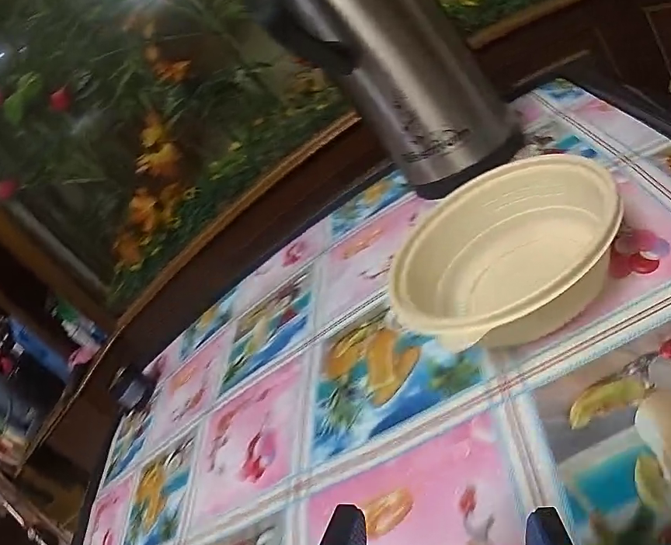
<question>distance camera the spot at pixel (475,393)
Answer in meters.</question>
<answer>0.243m.</answer>
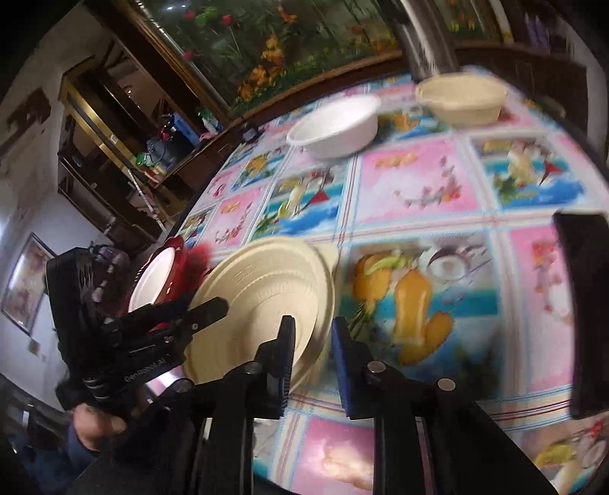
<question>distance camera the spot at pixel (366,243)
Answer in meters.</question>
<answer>0.210m.</answer>
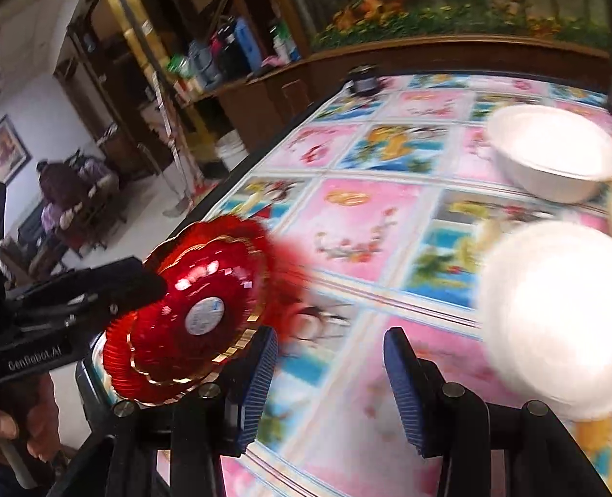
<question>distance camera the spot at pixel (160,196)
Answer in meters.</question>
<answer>2.798m.</answer>
